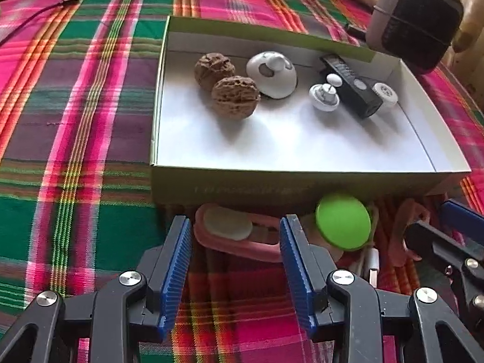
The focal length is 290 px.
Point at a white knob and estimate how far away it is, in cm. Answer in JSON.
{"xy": [324, 97], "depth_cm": 21.3}
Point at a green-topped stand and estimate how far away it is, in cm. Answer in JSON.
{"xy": [344, 221], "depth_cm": 13.3}
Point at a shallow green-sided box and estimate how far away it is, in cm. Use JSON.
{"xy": [281, 192], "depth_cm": 14.8}
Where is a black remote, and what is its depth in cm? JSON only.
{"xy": [351, 85], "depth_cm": 22.1}
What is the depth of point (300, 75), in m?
0.25
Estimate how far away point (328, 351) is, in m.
0.12
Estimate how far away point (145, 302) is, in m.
0.07
